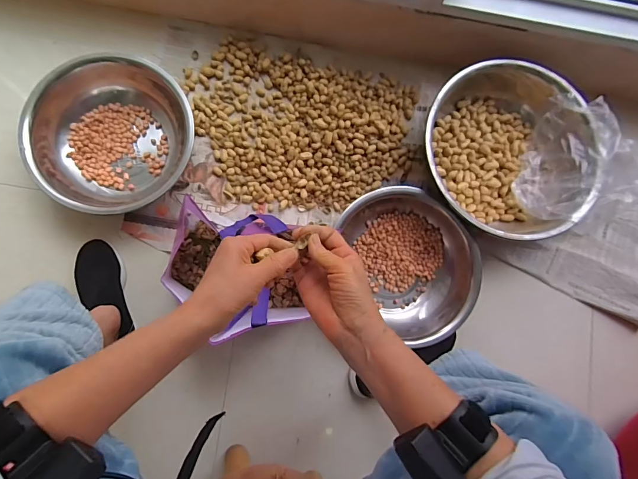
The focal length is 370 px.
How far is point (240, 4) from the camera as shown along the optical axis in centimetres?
83.0

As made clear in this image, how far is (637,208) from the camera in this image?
0.971 metres

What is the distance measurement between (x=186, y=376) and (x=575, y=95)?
1.005 metres

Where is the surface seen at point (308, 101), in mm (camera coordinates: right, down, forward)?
(-27, -313, 850)

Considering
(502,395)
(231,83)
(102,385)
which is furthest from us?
(231,83)

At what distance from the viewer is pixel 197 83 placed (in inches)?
32.68

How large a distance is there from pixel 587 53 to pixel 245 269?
3.345ft

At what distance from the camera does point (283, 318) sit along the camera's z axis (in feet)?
1.954

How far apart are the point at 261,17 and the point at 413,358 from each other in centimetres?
82.0

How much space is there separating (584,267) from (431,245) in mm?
370

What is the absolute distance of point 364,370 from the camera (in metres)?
0.353

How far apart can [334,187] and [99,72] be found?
1.758ft

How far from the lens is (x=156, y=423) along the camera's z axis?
713mm

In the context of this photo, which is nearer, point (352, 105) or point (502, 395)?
point (502, 395)

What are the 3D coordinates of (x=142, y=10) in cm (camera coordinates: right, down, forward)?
(-41.6, -53.7, 84.5)

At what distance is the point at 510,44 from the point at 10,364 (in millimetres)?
1075

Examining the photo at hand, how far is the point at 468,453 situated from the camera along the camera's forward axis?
12.43 inches

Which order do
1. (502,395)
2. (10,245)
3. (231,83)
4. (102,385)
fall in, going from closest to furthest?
(102,385), (502,395), (10,245), (231,83)

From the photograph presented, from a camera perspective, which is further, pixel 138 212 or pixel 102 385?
pixel 138 212

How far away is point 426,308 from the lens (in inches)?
30.20

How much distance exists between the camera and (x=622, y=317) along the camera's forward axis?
36.66 inches

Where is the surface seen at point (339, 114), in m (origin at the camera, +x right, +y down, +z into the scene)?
(0.043, -0.278, 0.843)

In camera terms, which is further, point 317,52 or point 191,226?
point 317,52
